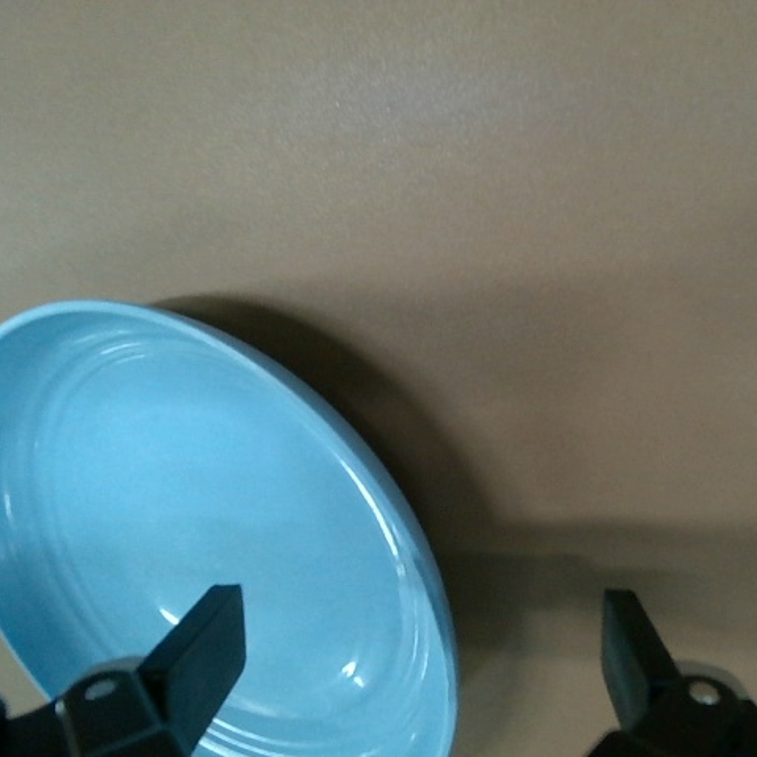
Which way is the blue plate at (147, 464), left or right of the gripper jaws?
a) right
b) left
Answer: b) left
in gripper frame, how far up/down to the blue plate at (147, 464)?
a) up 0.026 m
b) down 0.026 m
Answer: a) up 0.026 m
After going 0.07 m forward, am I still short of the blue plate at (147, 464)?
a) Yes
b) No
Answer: b) No
